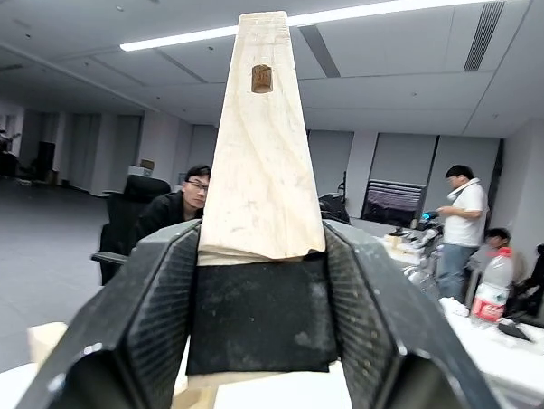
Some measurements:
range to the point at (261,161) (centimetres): 10.2
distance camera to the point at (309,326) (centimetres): 7.5
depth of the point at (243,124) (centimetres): 11.3
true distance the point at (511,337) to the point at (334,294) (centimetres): 124.8
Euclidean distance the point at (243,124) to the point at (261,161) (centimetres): 2.2
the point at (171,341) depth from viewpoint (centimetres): 6.5
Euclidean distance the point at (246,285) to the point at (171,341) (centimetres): 2.4
